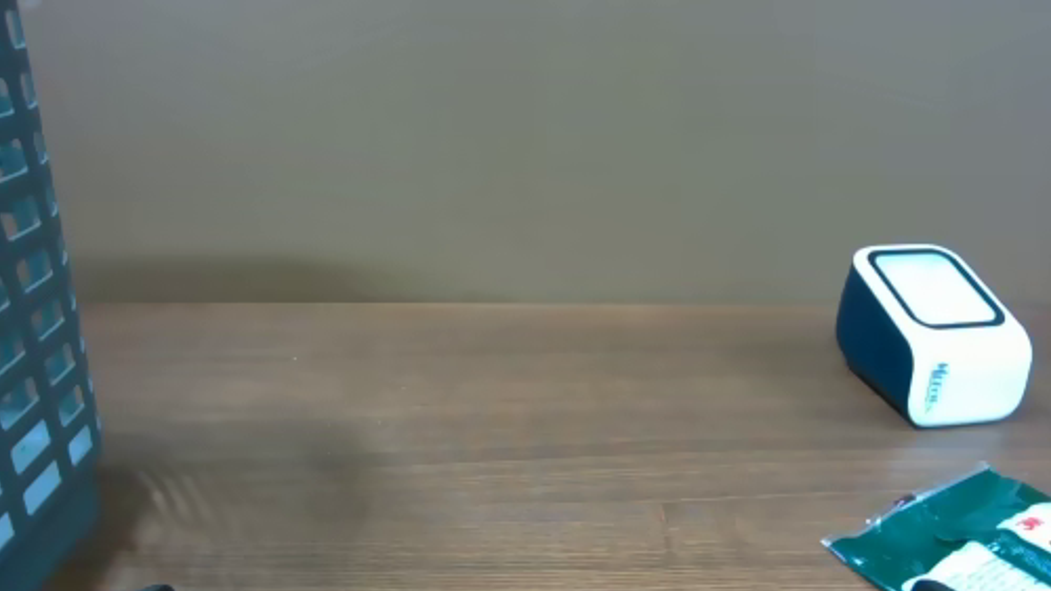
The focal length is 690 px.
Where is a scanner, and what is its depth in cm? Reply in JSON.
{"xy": [936, 333], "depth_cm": 44.2}
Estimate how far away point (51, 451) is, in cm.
30.9
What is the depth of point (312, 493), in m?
0.386
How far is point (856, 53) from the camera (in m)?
0.530
